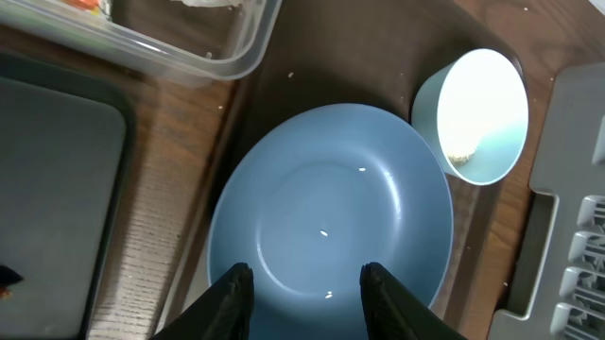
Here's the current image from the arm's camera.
depth of the spot at (164, 31)
[A] 291 millimetres
[B] 207 millimetres
[C] 147 millimetres
B
the depth at the spot at (213, 229)?
[A] 85 millimetres
[B] 186 millimetres
[C] 39 millimetres
[D] 18 millimetres
B
What's the camera's distance to the spot at (233, 74)?
[A] 244 millimetres
[B] 79 millimetres
[C] 139 millimetres
C
